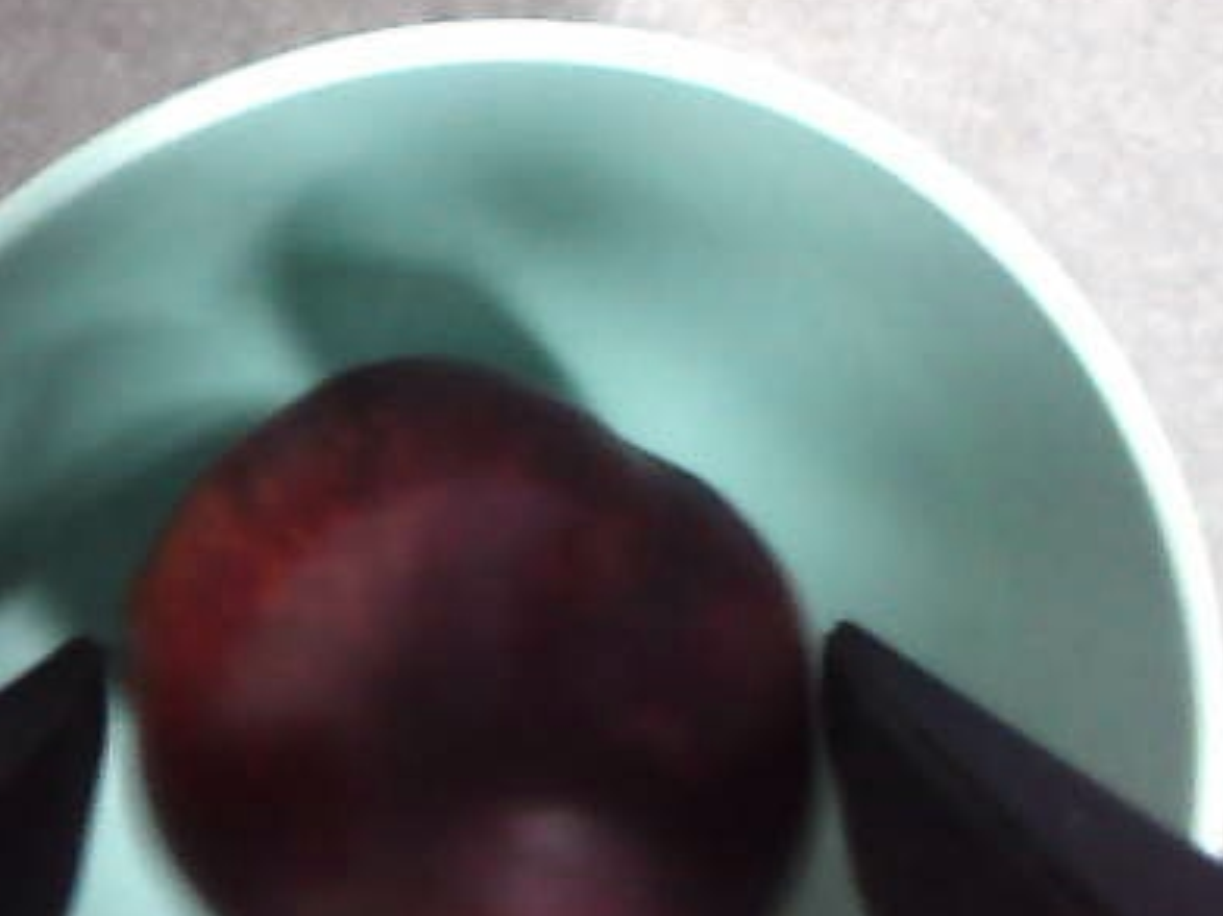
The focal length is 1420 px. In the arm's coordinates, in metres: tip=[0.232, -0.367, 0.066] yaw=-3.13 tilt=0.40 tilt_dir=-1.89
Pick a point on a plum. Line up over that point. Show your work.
Plum: pixel (477, 754)
Going straight down, the gripper lands at: (482, 670)
Offset right in the picture ≈ -0.005 m
Offset up in the picture ≈ 0.001 m
Picture right, in the arm's axes = (cos(yaw), sin(yaw)) = (cos(-3.13), sin(-3.13)) = (-1.000, -0.012)
Picture up, in the arm's axes = (-sin(yaw), cos(yaw)) = (0.012, -1.000)
Move = offset right × picture right + offset up × picture up = -0.005 × (-1.000, -0.012) + 0.001 × (0.012, -1.000) = (0.005, -0.001) m
Target = tip + move = (0.232, -0.367) + (0.005, -0.001) = (0.237, -0.368) m
Distance to move = √(0.005² + (-0.001)²) = 0.005 m
Lined up already (within 0.02 m)? 0.005 < 0.02, so yes
